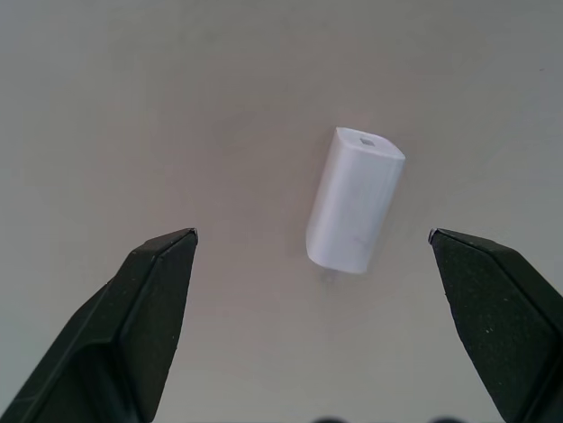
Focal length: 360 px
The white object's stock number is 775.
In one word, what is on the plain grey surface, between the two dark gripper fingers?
charger
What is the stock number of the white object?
775
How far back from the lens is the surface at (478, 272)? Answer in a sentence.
I'd say 8 centimeters.
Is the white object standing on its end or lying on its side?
lying on its side
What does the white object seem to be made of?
It seems to be made of smooth, hard plastic.
